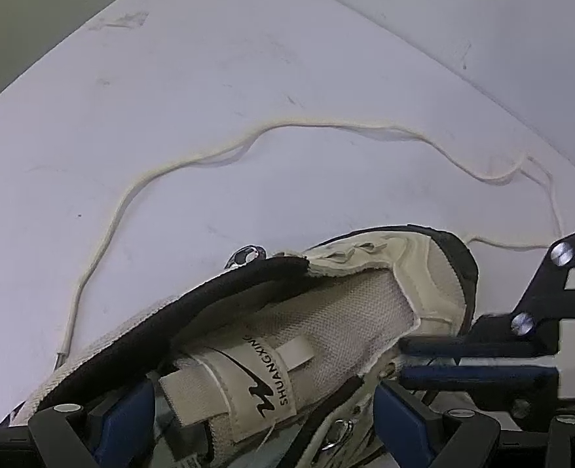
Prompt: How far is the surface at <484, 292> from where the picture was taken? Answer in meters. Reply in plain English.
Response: The distance from the camera to the surface at <484, 292> is 0.315 meters.

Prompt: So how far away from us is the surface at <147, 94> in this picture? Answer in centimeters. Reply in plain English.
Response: The camera sees the surface at <147, 94> at a depth of 30.8 centimeters.

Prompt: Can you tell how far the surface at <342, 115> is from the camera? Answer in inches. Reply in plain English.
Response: The distance from the camera to the surface at <342, 115> is 14.1 inches.

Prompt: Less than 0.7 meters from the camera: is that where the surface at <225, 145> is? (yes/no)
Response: Yes.

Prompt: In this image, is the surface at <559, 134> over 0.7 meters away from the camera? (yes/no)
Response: No.

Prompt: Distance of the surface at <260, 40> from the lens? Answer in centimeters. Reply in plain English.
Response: Seen from the camera, the surface at <260, 40> lies at a depth of 37.3 centimeters.

